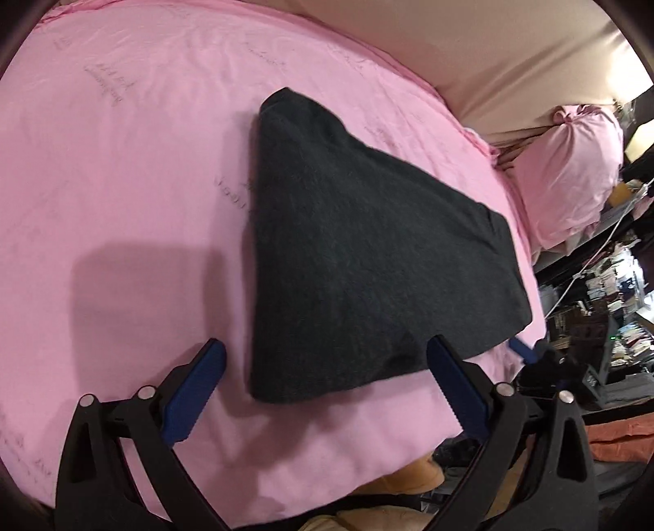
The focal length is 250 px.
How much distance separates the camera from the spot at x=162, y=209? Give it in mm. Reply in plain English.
It's roughly 116 millimetres from the lens.
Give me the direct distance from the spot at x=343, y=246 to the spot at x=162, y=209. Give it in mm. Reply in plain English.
Somewhere around 109 millimetres.
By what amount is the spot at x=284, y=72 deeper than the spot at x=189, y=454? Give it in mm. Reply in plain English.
162 millimetres.
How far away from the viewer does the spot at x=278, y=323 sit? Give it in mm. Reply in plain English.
Around 120 millimetres.
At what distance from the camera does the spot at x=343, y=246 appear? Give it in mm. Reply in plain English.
It's about 148 millimetres away.
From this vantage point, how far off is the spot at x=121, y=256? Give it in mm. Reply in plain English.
Roughly 95 millimetres.
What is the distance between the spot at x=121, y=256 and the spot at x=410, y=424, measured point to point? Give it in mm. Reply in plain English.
~208 millimetres
